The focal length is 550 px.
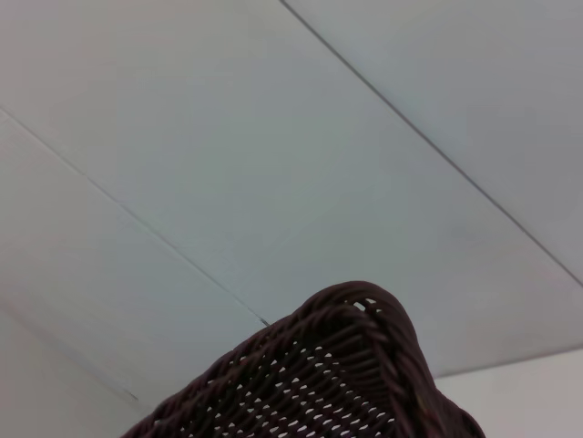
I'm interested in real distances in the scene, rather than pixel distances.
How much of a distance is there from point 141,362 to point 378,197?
2.140 feet

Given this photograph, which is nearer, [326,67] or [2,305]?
[326,67]

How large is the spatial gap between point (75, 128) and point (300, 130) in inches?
9.85

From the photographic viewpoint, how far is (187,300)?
72.3 centimetres

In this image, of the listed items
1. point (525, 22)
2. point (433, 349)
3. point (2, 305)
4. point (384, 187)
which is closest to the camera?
point (525, 22)

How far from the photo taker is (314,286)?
58.1 cm

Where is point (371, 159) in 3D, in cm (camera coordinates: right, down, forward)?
(5.7, -4.7, 42.9)

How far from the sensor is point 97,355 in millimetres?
1010

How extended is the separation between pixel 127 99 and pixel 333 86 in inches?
7.84

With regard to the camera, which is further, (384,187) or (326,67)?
(384,187)

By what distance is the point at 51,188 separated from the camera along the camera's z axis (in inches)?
25.65

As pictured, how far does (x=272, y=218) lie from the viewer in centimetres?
52.9

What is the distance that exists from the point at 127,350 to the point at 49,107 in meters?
0.515

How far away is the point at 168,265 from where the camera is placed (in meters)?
0.677

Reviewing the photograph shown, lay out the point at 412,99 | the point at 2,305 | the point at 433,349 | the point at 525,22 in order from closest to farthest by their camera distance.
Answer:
the point at 525,22 < the point at 412,99 < the point at 433,349 < the point at 2,305

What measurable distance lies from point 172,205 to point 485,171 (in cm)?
32.3

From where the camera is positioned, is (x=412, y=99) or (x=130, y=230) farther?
(x=130, y=230)

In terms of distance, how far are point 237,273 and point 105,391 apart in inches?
25.58

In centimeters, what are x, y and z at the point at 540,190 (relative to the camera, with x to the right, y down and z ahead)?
(16.9, -2.1, 38.8)

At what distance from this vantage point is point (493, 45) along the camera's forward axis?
0.330 m

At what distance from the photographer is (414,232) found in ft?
1.534

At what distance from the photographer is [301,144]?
0.445 metres

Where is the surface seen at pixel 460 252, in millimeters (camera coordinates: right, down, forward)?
(136, 27, 464)
